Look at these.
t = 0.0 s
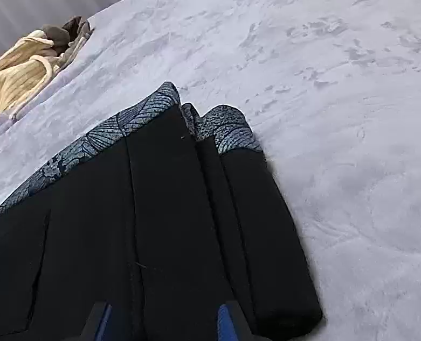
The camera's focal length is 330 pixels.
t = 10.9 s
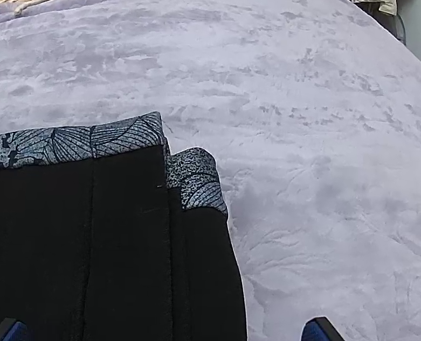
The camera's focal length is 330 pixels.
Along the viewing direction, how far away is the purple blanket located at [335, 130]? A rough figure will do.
approximately 0.34 metres
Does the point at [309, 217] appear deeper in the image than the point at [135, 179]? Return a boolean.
true
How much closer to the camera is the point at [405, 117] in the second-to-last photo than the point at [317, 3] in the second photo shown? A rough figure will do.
0.59 metres
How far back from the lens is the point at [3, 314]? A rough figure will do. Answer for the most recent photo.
approximately 0.13 metres
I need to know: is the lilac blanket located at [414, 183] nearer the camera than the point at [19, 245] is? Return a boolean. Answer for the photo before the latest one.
true
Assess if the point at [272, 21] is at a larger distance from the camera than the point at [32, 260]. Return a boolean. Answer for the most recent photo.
true
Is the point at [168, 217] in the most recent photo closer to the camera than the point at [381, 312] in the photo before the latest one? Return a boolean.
false
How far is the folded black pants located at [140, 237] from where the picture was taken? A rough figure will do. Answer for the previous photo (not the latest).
approximately 0.16 metres
